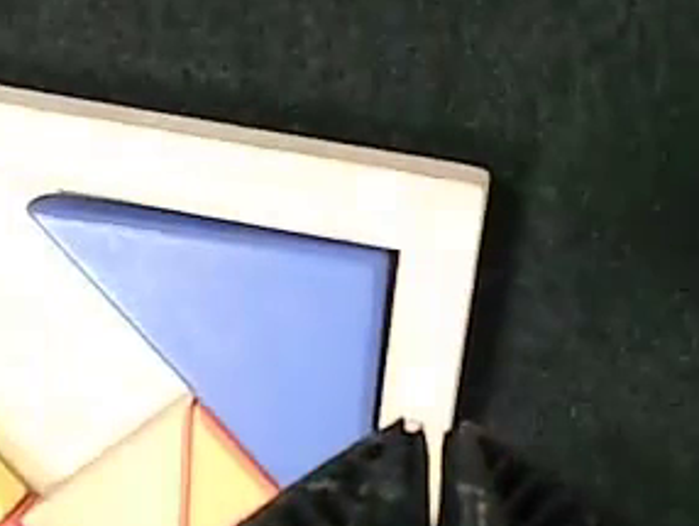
The dark blue triangle located at (257, 316) is at a depth of 15 cm.
Point (651, 165) is at a depth of 14 cm.
Point (433, 348) is at a depth of 15 cm.
Point (142, 245) is at a depth of 15 cm.
Point (76, 37) is at a depth of 15 cm.
Point (3, 311) is at a depth of 16 cm.
From the lens, point (123, 50) is about 15 cm away.
